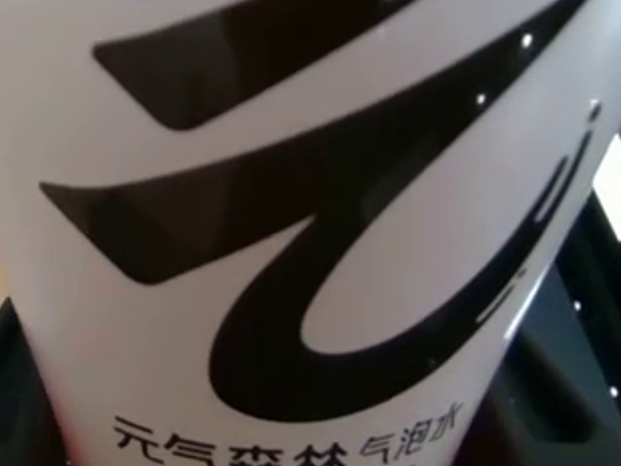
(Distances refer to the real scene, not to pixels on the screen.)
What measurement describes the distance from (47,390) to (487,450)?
0.186ft

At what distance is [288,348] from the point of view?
6.2cm

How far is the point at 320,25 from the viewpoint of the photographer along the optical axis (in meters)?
0.046

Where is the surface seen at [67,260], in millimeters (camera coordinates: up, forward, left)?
(-3, 58, 23)

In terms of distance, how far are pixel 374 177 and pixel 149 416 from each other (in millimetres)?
36

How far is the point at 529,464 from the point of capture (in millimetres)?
80

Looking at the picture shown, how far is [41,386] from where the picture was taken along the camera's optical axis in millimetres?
84

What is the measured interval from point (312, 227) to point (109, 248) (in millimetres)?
18

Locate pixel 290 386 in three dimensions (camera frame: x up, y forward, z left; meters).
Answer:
(-0.015, 0.065, 0.002)

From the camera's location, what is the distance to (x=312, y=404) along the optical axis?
67 mm

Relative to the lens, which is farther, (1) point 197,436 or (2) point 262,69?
(1) point 197,436

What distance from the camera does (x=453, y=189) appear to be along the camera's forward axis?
0.185 feet

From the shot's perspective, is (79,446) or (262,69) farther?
(79,446)

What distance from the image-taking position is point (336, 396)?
0.067 meters

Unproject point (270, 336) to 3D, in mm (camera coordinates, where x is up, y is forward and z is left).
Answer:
(-10, 61, 4)

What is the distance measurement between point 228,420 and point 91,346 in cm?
1.6

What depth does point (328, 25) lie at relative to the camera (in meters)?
0.047

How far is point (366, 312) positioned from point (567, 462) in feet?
0.122

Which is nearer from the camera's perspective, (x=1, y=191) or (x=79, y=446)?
(x=1, y=191)

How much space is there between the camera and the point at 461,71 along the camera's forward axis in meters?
0.051
